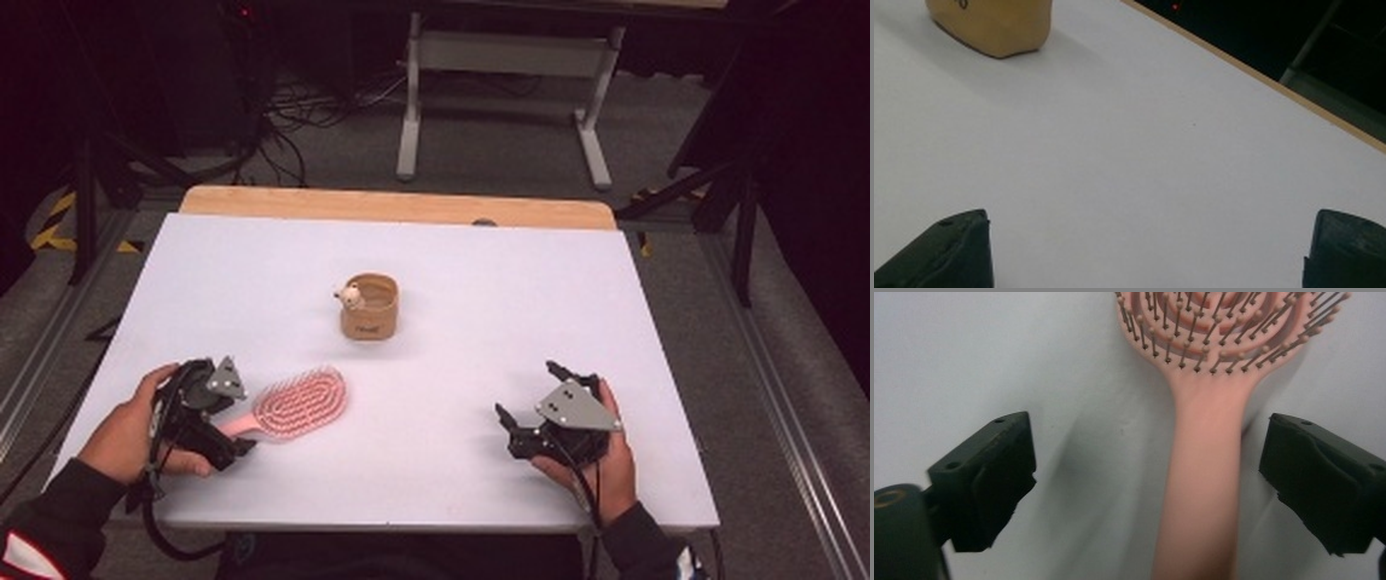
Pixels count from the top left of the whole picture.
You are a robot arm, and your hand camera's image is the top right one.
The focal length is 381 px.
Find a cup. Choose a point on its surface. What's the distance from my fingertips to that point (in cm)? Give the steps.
Where the fingertips would meet: pixel (1147, 224), depth ≈ 11.2 cm
Cup: pixel (991, 23), depth ≈ 23.3 cm
Ahead = object depth - fingertip depth = 23.3 - 11.2 = 12.1 cm
Right of the fingertips ≈ -8.7 cm
Down from the fingertips ≈ -11.7 cm
Straight-line distance = √(ahead² + right² + down²) = √(12.1² + (-8.7)² + (-11.7)²) = 18.9 cm
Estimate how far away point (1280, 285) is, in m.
0.183
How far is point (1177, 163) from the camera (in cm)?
23.0
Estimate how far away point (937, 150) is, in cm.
17.5
